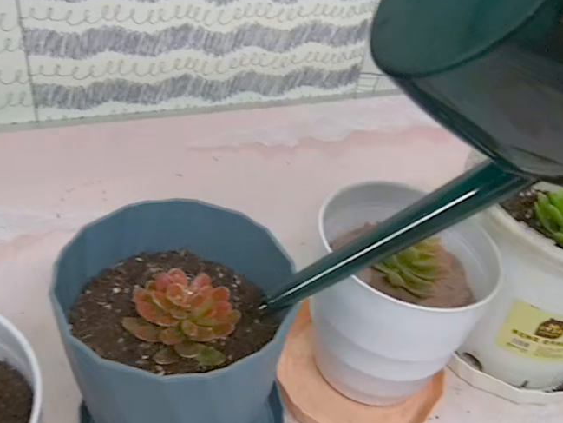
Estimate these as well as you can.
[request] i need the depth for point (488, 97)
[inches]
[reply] From the lens, point (488, 97) is about 9.2 in away.
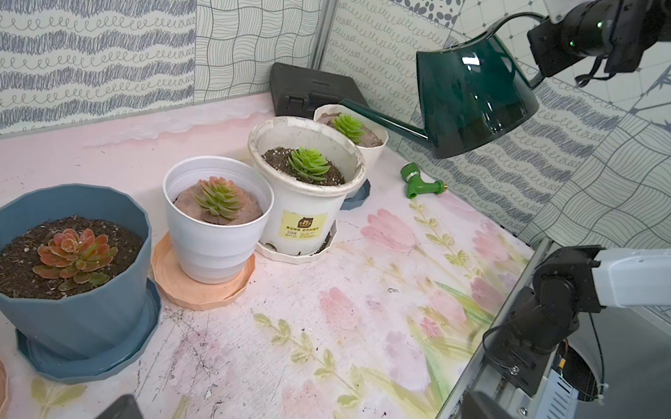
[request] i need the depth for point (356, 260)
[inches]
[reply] From the lens, point (356, 260) is about 21.7 in away.
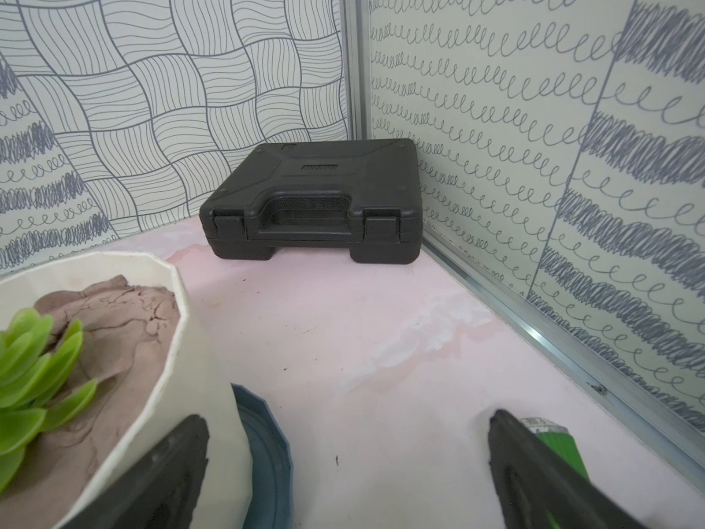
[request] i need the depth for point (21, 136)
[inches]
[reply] From the lens, point (21, 136) is about 12.6 in away.
